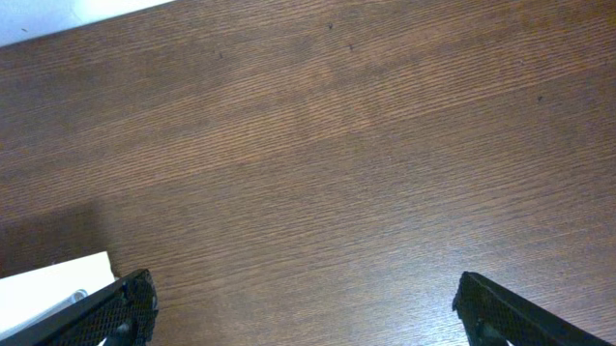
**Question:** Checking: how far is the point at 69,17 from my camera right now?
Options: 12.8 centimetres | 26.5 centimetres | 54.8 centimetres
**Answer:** 26.5 centimetres

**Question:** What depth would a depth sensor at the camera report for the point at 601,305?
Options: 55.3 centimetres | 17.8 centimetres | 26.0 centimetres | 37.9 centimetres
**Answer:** 26.0 centimetres

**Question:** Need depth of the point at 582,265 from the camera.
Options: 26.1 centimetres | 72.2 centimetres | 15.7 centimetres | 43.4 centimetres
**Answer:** 26.1 centimetres

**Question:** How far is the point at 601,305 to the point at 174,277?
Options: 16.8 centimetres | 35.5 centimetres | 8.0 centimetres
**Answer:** 35.5 centimetres

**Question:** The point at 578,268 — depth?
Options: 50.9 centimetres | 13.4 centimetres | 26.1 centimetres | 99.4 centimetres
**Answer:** 26.1 centimetres

